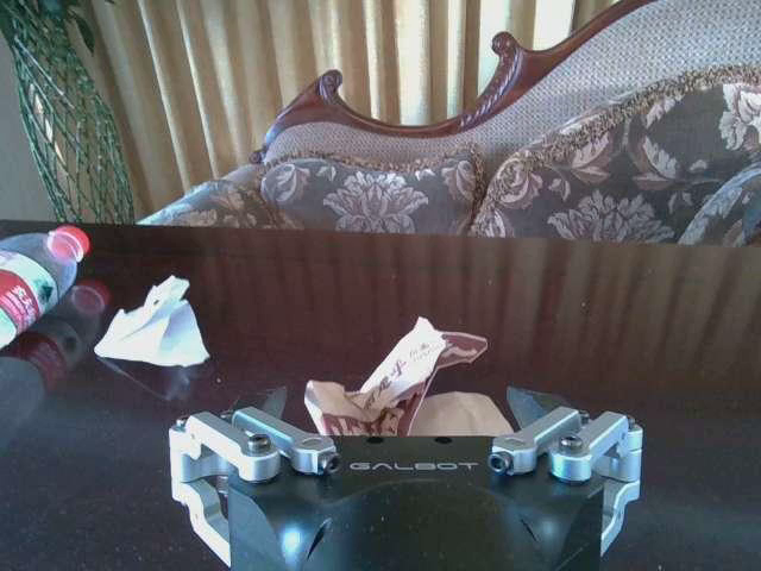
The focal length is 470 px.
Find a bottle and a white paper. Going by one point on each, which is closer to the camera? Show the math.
Bottle: pixel (38, 262), depth ≈ 36.7 cm
White paper: pixel (159, 333), depth ≈ 31.0 cm
Depths: 31.0 < 36.7
Closer to the camera: white paper
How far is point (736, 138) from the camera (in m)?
1.10
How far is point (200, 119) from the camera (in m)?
2.31
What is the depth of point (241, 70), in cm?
216.9
